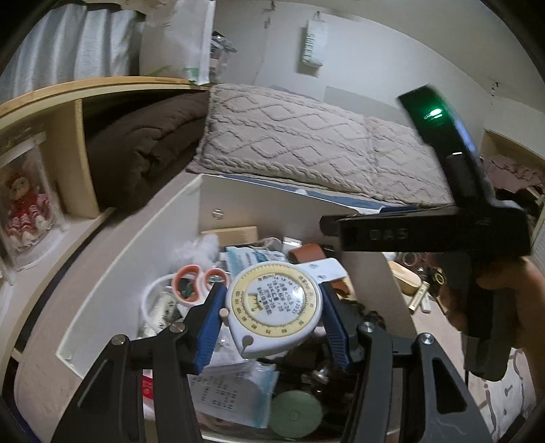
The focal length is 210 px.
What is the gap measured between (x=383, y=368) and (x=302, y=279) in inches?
2.62

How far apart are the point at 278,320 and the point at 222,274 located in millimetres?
141

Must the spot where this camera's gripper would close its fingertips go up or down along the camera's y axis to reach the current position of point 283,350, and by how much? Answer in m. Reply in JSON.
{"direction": "down", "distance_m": 0.022}

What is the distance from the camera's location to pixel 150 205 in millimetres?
435

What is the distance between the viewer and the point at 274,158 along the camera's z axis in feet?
2.12

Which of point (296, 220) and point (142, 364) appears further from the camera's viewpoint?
point (296, 220)

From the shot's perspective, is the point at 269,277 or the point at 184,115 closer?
the point at 269,277

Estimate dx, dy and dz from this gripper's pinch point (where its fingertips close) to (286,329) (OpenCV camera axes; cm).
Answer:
(0.8, 1.0, -3.8)

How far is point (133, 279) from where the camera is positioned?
16.1 cm

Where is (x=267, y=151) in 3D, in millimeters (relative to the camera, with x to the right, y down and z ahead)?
(-10, -269, 643)

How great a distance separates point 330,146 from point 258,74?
721 millimetres

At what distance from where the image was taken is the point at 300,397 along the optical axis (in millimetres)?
139

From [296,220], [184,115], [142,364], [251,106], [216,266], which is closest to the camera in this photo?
[142,364]

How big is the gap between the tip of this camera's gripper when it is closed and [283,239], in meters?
0.23

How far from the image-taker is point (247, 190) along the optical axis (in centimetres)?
31.8

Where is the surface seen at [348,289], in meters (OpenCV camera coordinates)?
(0.102, 0.071, 0.251)

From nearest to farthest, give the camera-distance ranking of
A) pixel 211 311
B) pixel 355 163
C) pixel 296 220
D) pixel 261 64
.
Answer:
pixel 211 311, pixel 296 220, pixel 355 163, pixel 261 64

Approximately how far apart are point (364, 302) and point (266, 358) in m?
0.15

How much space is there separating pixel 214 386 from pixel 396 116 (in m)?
1.49

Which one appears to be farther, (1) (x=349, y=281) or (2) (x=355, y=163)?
(2) (x=355, y=163)

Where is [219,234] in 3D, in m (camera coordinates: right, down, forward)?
(-0.076, 0.000, 0.311)

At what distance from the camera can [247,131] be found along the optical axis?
63.0cm

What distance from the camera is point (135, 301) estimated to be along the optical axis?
0.548ft

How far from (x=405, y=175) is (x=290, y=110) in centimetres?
53.5

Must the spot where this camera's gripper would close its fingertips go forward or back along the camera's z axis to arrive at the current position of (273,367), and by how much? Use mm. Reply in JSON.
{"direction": "forward", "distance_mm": 31}

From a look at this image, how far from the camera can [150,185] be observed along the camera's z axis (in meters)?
0.43

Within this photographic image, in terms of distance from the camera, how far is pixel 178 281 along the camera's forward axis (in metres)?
0.21
